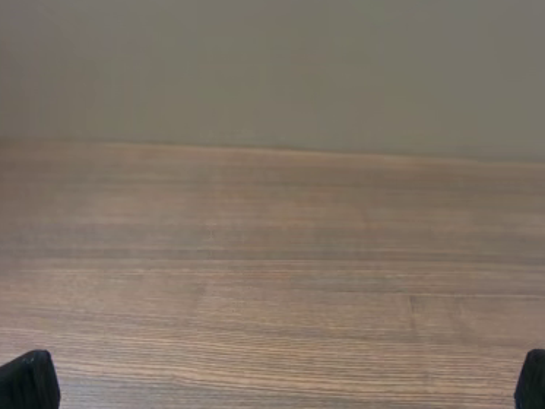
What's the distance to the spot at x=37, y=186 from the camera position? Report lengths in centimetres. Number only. 54.6
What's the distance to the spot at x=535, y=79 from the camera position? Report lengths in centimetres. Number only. 57.2
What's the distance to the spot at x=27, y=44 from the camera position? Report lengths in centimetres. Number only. 61.0
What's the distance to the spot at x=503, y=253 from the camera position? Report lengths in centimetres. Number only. 43.1
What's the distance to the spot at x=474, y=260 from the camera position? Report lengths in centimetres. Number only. 42.2
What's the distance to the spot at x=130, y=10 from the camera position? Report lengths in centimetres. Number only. 57.7
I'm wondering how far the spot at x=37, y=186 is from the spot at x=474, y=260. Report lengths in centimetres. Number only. 47.1
